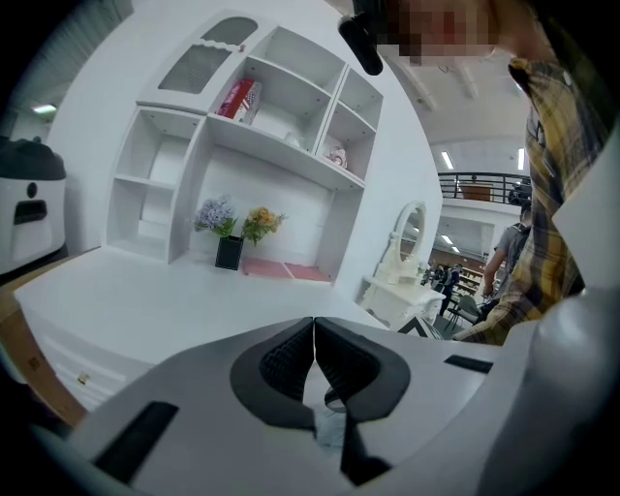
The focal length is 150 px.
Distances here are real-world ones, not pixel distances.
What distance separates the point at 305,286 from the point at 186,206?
569mm

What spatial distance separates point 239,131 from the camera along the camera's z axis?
40.1 centimetres

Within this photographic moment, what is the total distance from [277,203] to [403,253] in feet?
4.548

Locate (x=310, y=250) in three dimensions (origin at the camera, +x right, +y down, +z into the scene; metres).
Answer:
(-0.001, 0.029, 0.865)

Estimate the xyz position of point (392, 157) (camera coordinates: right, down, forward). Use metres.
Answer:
(0.690, -0.743, 1.028)

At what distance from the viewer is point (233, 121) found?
35.5cm

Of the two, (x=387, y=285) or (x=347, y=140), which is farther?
(x=387, y=285)

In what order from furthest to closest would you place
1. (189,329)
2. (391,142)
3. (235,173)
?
1. (391,142)
2. (235,173)
3. (189,329)

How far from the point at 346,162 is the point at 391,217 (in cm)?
72.0

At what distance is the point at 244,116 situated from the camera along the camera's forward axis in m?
0.419

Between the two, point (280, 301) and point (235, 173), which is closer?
point (280, 301)

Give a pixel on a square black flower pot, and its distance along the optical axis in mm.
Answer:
[230, 253], 508 mm

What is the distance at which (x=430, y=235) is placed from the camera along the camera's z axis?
169.2 centimetres

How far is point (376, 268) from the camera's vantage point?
4.038 feet

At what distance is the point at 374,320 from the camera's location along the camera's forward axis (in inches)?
18.38

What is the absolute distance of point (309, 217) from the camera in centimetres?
81.6

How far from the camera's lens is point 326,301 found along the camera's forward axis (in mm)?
521

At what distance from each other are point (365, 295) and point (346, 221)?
0.743 metres
